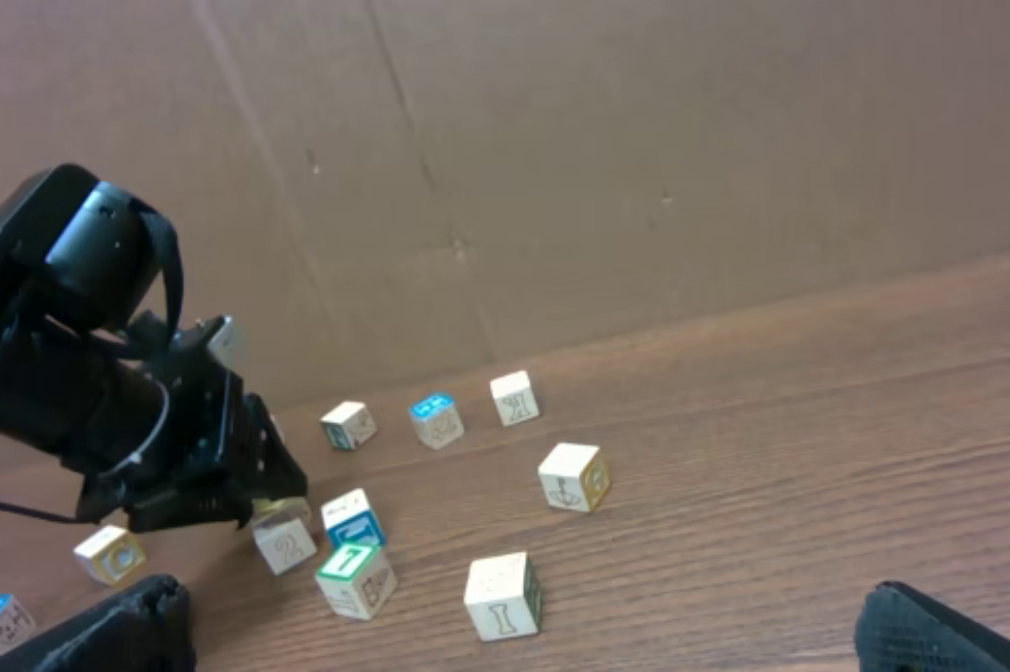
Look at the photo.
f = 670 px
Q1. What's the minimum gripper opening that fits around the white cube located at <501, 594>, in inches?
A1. roughly 1.4 inches

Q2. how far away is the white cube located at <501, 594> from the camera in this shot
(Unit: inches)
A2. roughly 12.8 inches

